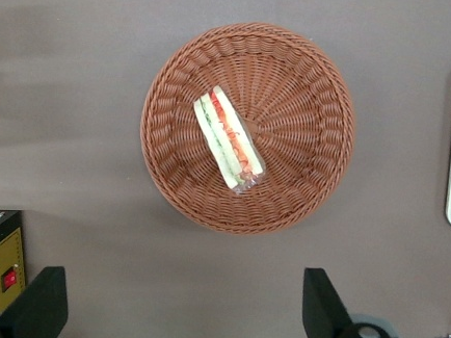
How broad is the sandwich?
5.2 centimeters
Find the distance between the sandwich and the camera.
50.0 centimeters
